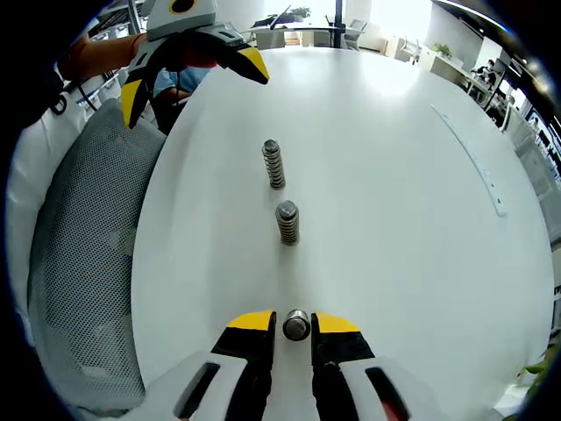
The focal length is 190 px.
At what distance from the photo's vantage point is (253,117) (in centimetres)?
24.6

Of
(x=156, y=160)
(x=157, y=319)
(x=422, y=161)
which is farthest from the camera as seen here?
(x=156, y=160)

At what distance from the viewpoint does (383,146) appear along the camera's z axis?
0.21m

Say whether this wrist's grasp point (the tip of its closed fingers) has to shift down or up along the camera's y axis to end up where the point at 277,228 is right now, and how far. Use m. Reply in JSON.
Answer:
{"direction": "up", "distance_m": 0.058}

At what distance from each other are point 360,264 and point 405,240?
0.06m

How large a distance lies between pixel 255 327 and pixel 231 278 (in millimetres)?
82

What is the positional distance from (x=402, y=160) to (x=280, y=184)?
0.554ft

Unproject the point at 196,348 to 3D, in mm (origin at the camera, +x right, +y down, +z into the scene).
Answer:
(-86, 117, 131)

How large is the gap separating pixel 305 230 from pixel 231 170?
4.41 inches

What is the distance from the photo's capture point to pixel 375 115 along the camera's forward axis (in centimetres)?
24.4

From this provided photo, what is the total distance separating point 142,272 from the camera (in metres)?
0.16

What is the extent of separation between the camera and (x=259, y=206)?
0.18m

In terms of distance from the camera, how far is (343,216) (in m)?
0.18

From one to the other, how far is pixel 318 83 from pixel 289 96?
0.283 ft

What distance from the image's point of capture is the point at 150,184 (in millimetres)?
209

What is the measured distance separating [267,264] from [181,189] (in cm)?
14.5

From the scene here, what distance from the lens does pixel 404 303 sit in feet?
0.46

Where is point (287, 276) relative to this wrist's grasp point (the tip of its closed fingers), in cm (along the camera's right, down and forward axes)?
(-0.5, -1.7, 3.1)

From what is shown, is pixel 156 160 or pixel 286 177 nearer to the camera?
pixel 286 177

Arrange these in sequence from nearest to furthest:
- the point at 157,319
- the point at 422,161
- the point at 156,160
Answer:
the point at 157,319 → the point at 422,161 → the point at 156,160

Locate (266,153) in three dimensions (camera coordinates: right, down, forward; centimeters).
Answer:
(-1.8, -5.9, 14.6)

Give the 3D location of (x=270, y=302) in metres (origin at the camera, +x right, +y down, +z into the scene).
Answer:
(-0.015, 0.066, 0.149)

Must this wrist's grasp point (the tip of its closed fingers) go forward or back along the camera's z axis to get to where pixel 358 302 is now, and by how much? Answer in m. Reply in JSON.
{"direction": "forward", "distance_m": 0.019}

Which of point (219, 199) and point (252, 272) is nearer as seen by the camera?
point (252, 272)

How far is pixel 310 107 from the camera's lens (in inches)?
9.92

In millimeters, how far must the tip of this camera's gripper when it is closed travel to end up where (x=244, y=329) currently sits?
52

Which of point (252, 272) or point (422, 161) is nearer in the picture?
point (252, 272)
